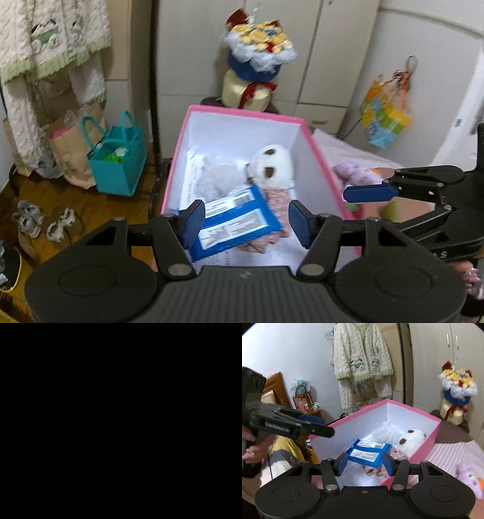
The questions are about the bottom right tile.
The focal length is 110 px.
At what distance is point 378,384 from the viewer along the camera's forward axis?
3.809ft

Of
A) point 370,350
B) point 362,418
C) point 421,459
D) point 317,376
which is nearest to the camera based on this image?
point 421,459

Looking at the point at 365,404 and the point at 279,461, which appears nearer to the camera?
the point at 279,461

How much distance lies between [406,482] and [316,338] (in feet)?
5.35

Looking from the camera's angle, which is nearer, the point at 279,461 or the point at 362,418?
the point at 362,418

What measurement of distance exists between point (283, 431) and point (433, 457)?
365 mm

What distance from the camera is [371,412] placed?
36.7cm

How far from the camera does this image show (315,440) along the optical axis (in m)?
0.28

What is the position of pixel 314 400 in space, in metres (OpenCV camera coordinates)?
(-0.678, -0.397, 1.377)

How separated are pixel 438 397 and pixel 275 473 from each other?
1.38 metres

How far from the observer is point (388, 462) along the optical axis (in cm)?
11.0

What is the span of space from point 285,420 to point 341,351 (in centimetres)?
87.8

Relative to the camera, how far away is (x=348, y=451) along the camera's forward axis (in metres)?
0.35

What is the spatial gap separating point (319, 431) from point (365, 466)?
0.573 ft

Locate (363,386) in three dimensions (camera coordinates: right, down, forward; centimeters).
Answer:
(-2.1, -59.9, 148.1)

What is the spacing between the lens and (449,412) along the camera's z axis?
0.57 meters

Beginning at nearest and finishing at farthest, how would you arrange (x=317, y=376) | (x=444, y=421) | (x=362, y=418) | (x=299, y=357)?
(x=362, y=418) < (x=444, y=421) < (x=299, y=357) < (x=317, y=376)

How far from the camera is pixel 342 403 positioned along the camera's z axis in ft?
3.46

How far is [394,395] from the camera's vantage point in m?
1.25

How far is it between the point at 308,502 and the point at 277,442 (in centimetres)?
109.8

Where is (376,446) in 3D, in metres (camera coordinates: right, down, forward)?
(0.033, 0.046, 0.311)

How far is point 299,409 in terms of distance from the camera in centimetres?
111.4
